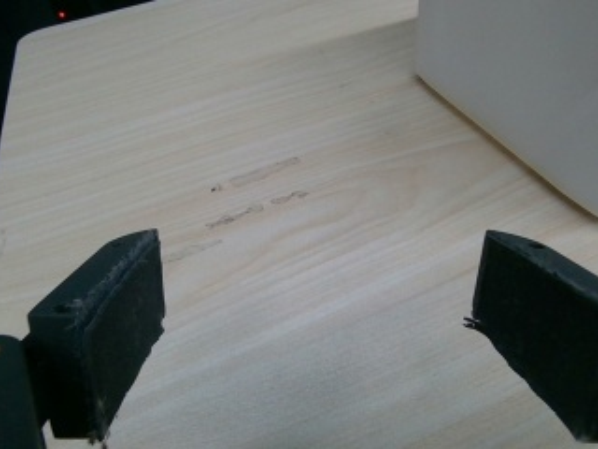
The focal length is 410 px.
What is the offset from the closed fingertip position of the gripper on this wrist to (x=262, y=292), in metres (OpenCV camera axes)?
(-0.021, 0.022, 0.059)

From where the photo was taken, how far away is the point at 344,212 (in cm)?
19.8

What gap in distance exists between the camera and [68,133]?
0.876 feet

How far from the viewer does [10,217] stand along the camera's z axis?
8.57 inches

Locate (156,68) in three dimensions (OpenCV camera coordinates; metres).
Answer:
(-0.113, -0.123, 0.315)

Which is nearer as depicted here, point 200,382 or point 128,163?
point 200,382

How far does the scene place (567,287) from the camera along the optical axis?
0.075 meters

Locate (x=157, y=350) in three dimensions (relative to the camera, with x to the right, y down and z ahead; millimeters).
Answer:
(-56, 50, 160)

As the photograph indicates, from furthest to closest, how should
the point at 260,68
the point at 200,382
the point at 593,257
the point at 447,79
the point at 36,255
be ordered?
the point at 260,68 > the point at 447,79 > the point at 36,255 > the point at 593,257 > the point at 200,382

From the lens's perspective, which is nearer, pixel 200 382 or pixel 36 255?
pixel 200 382

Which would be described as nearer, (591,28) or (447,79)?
(591,28)

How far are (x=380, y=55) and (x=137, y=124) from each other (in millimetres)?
177

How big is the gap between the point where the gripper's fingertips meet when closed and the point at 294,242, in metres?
0.076

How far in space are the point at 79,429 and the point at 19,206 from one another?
0.204m

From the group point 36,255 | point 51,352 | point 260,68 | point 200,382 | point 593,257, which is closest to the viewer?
point 51,352

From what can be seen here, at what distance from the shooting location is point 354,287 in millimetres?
171

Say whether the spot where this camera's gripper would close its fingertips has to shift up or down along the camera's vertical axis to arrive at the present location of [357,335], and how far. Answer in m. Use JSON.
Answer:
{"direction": "down", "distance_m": 0.035}

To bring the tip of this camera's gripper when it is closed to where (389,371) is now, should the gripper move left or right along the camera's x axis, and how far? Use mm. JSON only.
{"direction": "right", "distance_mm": 27}

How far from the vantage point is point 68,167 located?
0.796ft

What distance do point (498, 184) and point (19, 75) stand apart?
372mm

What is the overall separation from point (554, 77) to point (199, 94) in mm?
211

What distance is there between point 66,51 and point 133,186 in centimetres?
21.6

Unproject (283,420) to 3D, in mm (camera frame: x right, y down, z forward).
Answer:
(-6, 67, 139)

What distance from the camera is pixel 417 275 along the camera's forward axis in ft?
0.565

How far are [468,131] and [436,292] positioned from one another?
108 mm

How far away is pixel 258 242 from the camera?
191 mm

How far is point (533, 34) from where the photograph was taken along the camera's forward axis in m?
0.174
